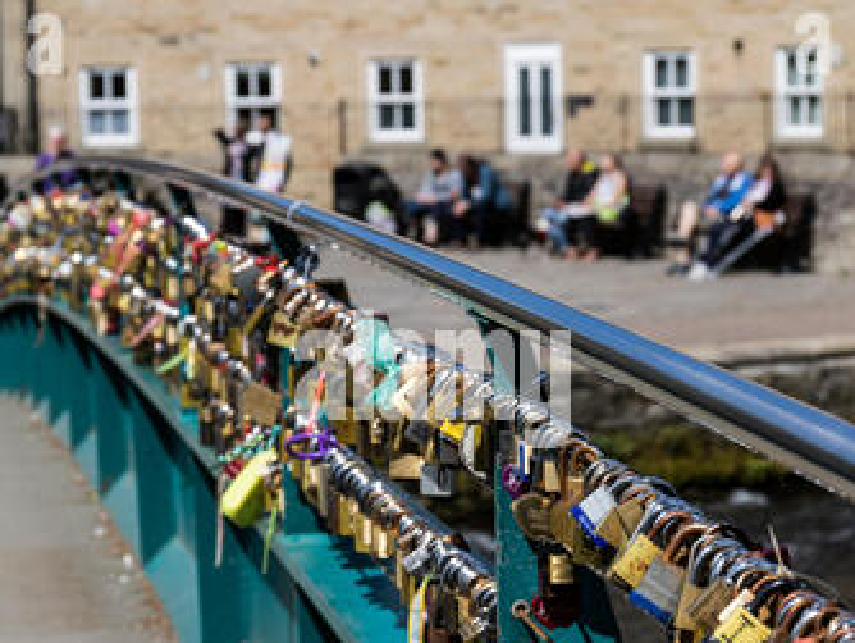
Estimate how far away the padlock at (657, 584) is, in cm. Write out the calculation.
Edges: (680, 569), (649, 614)
Real size ≈ 6.3 cm
Size in the image = sqrt((680 - 649)^2 + (614 - 569)^2) = 55 px
Focal length ≈ 2160 px
Distance = focal length * real size / size in the image = 2160 * 6.3 / 55 = 247.4 cm
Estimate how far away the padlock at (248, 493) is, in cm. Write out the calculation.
Edges: (277, 455), (225, 518)
Real size ≈ 18.5 cm
Size in the image = sqrt((277 - 225)^2 + (518 - 455)^2) = 82 px
Distance = focal length * real size / size in the image = 2160 * 18.5 / 82 = 487.3 cm
